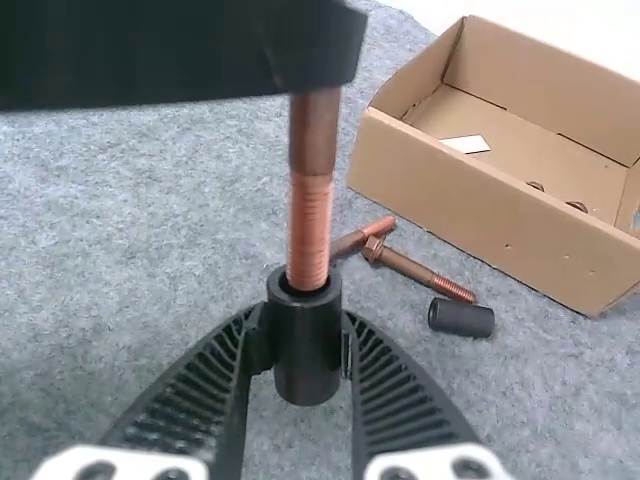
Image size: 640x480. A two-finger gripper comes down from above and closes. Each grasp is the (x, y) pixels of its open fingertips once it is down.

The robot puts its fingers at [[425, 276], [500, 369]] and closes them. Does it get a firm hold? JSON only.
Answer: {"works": false, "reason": "blocked"}

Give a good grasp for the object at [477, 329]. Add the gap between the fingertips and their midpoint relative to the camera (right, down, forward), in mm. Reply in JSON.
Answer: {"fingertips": [[454, 294], [460, 353]], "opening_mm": 39, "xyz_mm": [77, 49, 271]}

